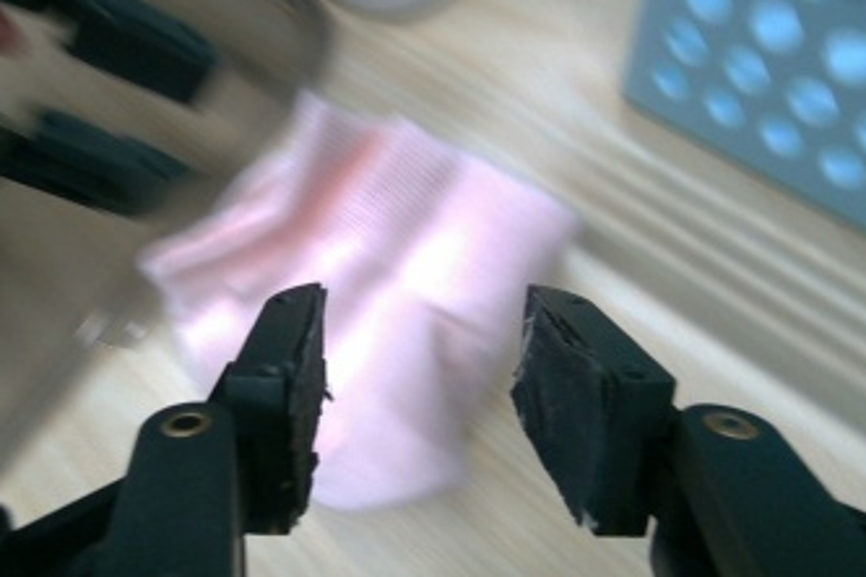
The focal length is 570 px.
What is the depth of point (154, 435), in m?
0.065
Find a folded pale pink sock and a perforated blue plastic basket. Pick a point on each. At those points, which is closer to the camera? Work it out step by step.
Folded pale pink sock: at (383, 276), depth: about 16.9 cm
Perforated blue plastic basket: at (799, 102), depth: about 12.4 cm
Compare the depths: 12.4 < 16.9
Answer: perforated blue plastic basket
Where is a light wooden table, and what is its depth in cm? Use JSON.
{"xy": [659, 258], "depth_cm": 15.9}
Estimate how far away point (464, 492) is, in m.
0.156
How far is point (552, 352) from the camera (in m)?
0.086
